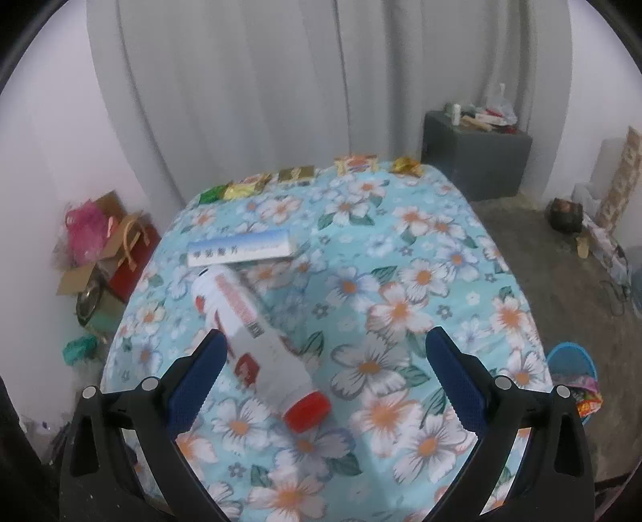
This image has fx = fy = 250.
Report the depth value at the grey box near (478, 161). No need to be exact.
Looks like 92 cm.

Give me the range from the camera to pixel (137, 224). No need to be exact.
It's about 79 cm away.

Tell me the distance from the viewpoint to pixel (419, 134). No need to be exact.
I'd estimate 98 cm.

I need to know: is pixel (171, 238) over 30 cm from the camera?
Yep.

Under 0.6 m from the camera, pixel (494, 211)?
Nope.

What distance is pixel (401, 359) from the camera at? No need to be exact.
Somewhere near 22 cm.

